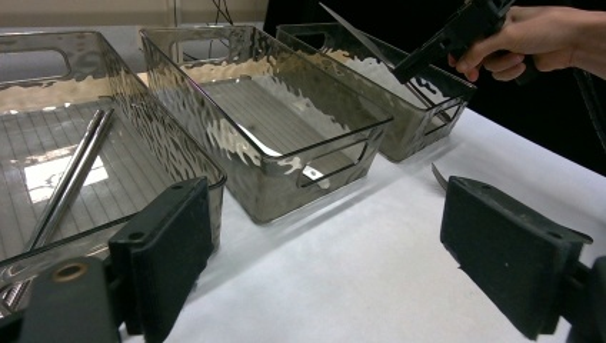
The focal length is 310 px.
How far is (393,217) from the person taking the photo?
0.308 metres

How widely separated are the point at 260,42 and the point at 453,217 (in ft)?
1.328

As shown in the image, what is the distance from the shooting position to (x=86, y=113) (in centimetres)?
33.5

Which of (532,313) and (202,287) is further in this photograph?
(202,287)

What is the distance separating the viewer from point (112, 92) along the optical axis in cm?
35.1

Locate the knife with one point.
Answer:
[358,36]

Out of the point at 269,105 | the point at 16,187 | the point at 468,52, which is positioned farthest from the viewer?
the point at 269,105

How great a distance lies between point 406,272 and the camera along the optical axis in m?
0.261

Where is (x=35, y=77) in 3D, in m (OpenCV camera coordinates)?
(-0.295, -0.104, 0.339)

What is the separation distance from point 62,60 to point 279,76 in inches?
10.10

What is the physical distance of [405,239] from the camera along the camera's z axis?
28.9 centimetres

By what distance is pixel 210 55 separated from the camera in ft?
1.393

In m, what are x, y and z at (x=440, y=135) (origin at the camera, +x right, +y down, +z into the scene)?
(0.194, -0.052, 0.435)

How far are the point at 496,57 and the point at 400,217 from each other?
205 millimetres

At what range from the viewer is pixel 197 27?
39.1cm

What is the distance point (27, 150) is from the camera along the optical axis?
0.278 m

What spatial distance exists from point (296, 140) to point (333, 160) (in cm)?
5.2

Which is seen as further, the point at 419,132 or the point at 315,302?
the point at 419,132
